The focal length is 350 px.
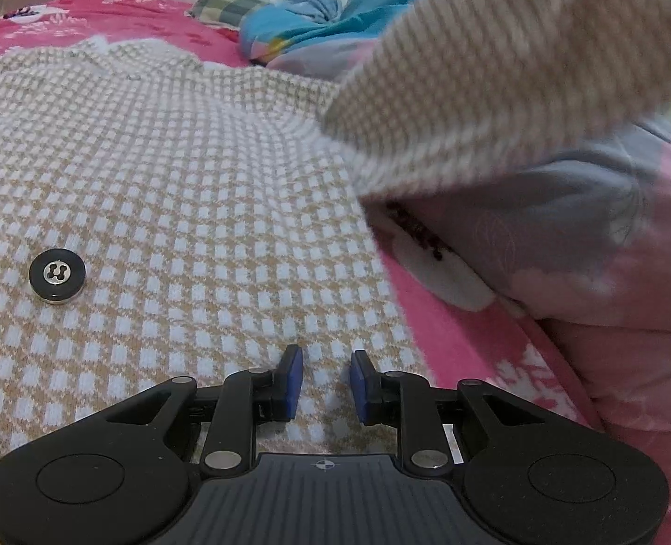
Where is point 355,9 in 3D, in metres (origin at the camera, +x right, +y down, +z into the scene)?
(0.032, -0.397, 0.417)

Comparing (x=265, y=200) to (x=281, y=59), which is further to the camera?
(x=281, y=59)

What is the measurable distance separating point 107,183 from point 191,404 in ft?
0.48

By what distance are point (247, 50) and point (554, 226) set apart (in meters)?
0.52

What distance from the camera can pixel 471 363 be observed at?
0.710 ft

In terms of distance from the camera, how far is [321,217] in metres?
0.21

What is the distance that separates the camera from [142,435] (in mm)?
61

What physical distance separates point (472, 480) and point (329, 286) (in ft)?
0.43

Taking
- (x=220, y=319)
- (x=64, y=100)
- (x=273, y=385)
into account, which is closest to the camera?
(x=273, y=385)

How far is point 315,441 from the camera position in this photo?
128mm

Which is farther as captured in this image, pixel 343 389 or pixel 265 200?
pixel 265 200

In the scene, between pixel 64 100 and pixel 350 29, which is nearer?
pixel 64 100

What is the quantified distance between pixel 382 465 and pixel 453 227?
0.792ft

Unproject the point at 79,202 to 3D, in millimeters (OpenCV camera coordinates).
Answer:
(-130, -37, 140)

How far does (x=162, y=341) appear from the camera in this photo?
125mm

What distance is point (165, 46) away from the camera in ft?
1.05

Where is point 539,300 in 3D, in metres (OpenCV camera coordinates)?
(0.166, 0.022, 0.248)

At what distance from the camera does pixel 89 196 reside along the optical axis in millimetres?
148

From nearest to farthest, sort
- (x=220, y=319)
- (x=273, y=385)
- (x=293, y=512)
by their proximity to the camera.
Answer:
(x=293, y=512), (x=273, y=385), (x=220, y=319)

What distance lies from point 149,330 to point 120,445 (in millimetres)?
76

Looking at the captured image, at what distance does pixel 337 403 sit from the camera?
0.468 feet

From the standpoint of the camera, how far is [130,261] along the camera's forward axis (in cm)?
14.0

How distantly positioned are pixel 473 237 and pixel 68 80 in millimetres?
371
